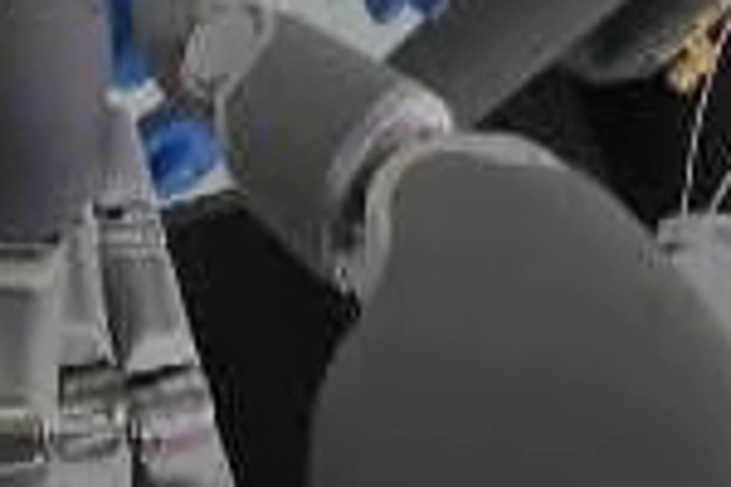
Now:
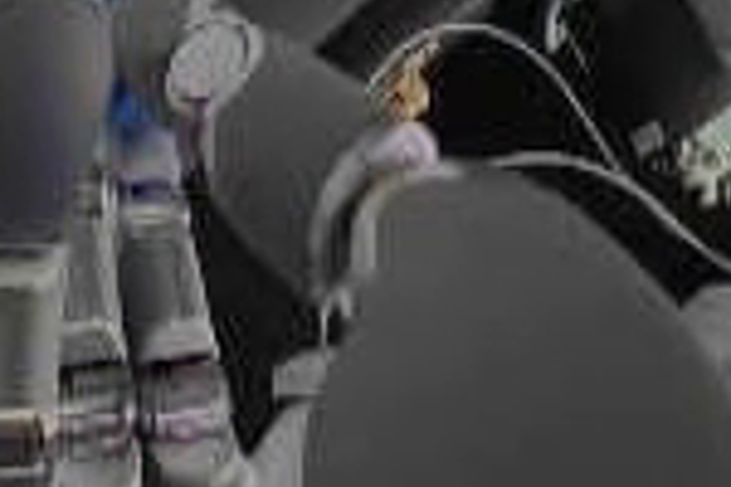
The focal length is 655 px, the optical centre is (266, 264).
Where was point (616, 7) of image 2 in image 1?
out of view
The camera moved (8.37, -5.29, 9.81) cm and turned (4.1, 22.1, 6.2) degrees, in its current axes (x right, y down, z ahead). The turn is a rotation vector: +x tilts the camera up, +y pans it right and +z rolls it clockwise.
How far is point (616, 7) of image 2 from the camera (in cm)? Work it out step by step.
Match in image 1: out of view, so can't triangulate
Estimated depth ≈ 110.2 cm
